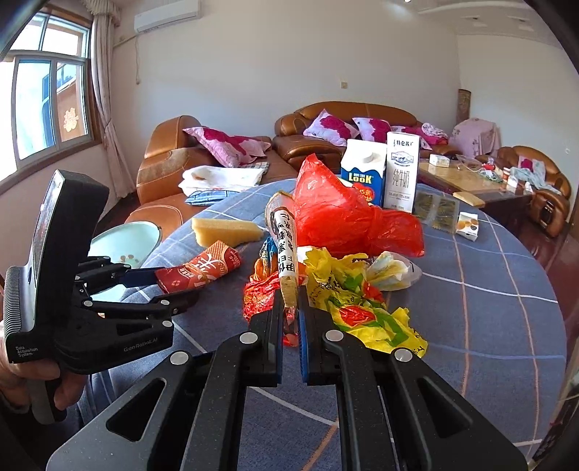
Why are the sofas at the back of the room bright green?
They aren't green; they're brown.

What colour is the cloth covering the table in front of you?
Dark blue-grey.

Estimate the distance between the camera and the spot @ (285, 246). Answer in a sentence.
Seen from the camera, the spot @ (285, 246) lies at a depth of 121 mm.

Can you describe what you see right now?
I see a black gripper held by a hand over a table with a dark blue-grey cloth, cluttered with colourful plastic bags, wrappers and boxes, in a living room with brown sofas and a window.

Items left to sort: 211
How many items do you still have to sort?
211 items.

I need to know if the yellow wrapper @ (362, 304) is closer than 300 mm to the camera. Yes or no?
Yes.

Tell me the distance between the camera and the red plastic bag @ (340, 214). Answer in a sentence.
The camera sees the red plastic bag @ (340, 214) at a depth of 195 mm.

